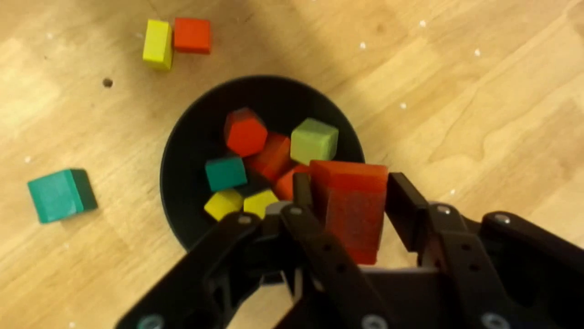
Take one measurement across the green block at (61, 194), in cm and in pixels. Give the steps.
True span ≈ 4.1 cm
Edges: (55, 172), (69, 217)
Span in the image = √((69 - 55)² + (217 - 172)²) = 47 px
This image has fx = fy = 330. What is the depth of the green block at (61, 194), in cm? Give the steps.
Distance = focal length · true span / span in the image = 330 · 4.1 / 47 = 28.8 cm
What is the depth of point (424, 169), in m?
0.36
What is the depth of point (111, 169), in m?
0.33
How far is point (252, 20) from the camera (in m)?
0.34
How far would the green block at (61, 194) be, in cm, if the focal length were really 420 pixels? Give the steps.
Distance = focal length · true span / span in the image = 420 · 4.1 / 47 = 36.6 cm
